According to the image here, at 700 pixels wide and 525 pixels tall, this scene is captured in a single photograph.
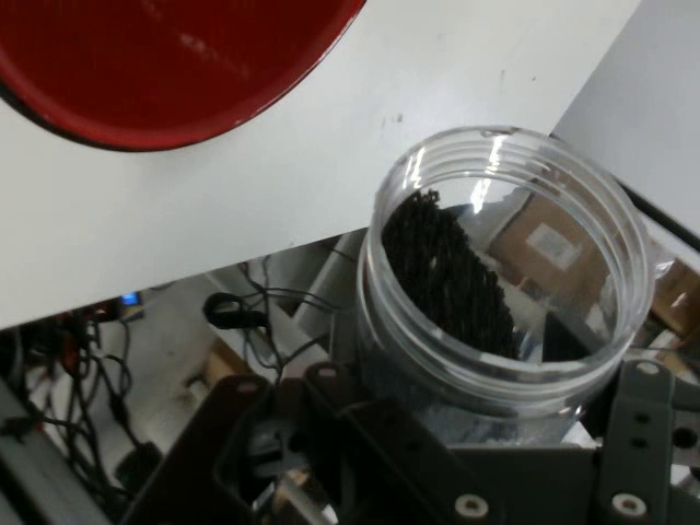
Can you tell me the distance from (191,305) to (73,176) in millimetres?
1319

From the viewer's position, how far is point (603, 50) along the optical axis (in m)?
0.730

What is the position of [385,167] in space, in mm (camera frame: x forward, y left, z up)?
(499, -26, 71)

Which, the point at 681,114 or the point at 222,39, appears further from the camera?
the point at 681,114

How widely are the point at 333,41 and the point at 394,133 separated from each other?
0.776 feet

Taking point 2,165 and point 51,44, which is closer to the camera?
point 51,44

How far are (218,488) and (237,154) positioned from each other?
26.0 cm

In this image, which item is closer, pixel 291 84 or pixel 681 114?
pixel 291 84

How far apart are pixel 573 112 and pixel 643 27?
18.8 cm

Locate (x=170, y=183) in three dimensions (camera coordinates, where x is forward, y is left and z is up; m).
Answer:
(0.321, 0.087, 0.038)

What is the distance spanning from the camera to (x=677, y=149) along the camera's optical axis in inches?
39.75

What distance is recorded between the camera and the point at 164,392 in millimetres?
1761

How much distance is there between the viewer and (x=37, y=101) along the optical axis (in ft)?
0.544

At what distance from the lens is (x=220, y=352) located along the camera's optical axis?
181.1cm

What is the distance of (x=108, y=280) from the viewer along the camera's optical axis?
1.101 ft

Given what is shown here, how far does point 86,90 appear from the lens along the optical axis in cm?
18.9

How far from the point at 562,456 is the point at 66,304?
27.2cm

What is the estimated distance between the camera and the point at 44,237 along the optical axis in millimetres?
284

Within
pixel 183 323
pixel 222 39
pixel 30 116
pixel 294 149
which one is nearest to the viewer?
pixel 30 116

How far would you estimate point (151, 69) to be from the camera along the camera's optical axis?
8.45 inches

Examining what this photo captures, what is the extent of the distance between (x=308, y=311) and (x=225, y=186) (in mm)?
1117

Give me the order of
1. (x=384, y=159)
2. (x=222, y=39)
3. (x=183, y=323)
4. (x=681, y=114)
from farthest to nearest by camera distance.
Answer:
(x=183, y=323) → (x=681, y=114) → (x=384, y=159) → (x=222, y=39)

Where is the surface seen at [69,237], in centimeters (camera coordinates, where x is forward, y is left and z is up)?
(29.5, 12.4, 1.1)
